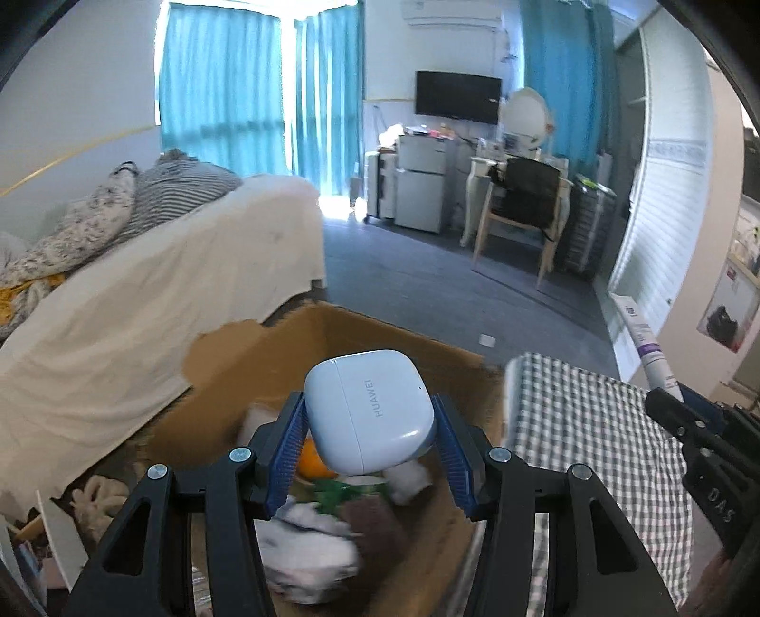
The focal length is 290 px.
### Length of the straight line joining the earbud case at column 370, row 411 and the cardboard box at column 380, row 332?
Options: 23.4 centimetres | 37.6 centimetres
23.4 centimetres

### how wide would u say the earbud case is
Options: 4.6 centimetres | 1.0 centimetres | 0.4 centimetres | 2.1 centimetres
4.6 centimetres

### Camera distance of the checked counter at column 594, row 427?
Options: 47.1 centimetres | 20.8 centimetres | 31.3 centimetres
31.3 centimetres

